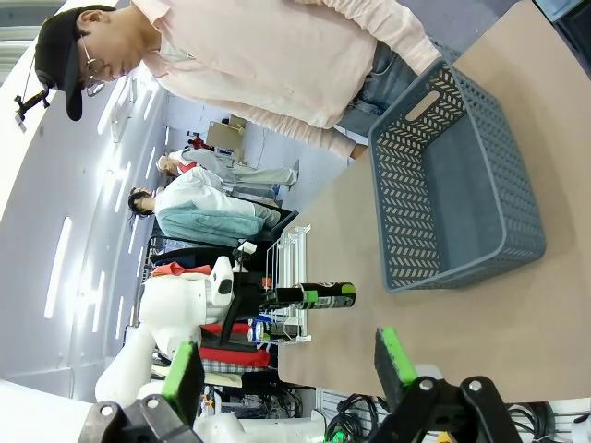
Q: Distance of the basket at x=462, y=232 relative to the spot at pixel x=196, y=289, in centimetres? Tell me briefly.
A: The distance separating the spot at pixel x=196, y=289 and the basket at x=462, y=232 is roughly 46.2 cm.
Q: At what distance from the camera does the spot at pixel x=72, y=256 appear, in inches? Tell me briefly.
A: Measured from the camera, the spot at pixel x=72, y=256 is 114.3 in away.
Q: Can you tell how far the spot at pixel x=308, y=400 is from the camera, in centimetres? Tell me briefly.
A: From the lens, the spot at pixel x=308, y=400 is about 227.8 cm away.
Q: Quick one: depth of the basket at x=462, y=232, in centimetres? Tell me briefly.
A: The range from the camera to the basket at x=462, y=232 is 50.3 cm.
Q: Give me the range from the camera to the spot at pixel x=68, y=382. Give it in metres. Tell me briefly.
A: Seen from the camera, the spot at pixel x=68, y=382 lies at a depth of 2.709 m.
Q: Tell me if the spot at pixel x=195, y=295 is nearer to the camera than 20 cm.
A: no
